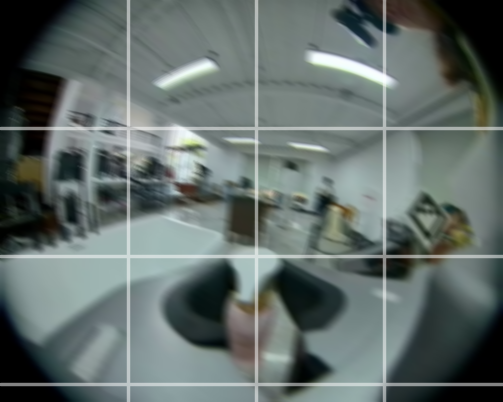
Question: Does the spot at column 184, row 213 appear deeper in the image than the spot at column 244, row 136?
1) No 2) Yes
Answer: 1

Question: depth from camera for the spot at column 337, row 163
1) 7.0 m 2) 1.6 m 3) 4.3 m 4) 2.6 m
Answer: 3

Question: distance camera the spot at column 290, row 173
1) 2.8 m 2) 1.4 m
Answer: 1

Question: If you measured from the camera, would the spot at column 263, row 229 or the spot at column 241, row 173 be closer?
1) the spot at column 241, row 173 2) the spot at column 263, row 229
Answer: 2

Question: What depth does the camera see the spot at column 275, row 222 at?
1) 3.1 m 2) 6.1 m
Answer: 1

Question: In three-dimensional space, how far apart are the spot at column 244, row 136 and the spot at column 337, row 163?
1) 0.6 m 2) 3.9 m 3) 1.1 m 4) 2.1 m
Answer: 2

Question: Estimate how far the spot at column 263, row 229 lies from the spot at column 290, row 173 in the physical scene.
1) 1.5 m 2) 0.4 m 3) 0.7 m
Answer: 1

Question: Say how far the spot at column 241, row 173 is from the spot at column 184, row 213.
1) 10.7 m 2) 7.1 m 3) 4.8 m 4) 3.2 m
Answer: 4

